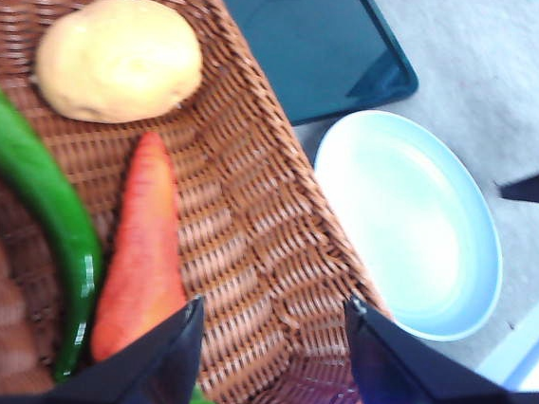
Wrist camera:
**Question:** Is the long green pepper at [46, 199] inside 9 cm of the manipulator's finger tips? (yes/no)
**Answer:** No

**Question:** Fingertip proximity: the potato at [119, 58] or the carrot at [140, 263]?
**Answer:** carrot

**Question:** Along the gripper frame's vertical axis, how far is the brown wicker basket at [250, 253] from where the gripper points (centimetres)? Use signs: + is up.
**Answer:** -4.4

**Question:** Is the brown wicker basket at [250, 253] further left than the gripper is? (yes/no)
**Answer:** Yes

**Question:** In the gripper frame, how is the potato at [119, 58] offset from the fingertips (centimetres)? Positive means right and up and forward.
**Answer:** -8.0, 7.4, 12.2

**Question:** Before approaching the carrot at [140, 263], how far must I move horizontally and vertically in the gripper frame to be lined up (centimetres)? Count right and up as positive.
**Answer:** -6.7, -2.2

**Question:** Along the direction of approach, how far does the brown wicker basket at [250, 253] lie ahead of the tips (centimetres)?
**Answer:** 14.1

